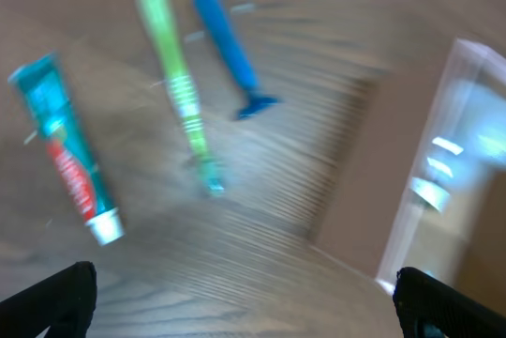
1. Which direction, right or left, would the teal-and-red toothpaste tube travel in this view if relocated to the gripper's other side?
right
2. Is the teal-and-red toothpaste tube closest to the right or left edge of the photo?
left
